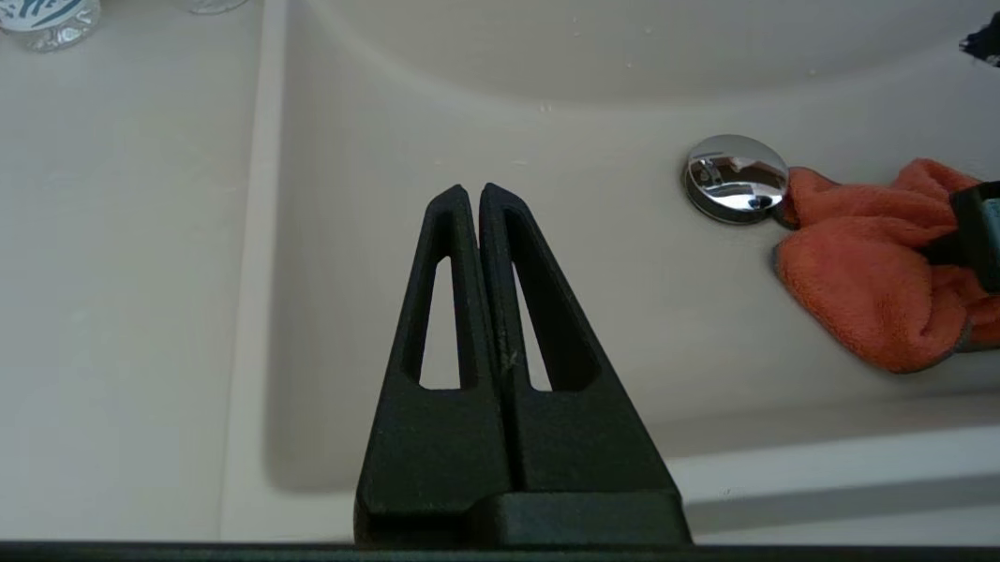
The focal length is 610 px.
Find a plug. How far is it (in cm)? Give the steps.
Location: (737, 177)
Endpoints: (682, 168), (787, 191)
Span in pixels = sqrt((787 - 682)^2 + (191 - 168)^2) = 107 px
Physical span ≈ 6.8 cm
Distance from the camera = focal length * physical span / span in pixels = 610 * 6.8 / 107 = 38.8 cm
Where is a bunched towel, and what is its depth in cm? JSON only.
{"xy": [859, 281], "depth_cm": 35.1}
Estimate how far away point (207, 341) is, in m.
0.32
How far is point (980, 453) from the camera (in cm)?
20.2
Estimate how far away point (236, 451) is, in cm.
21.6
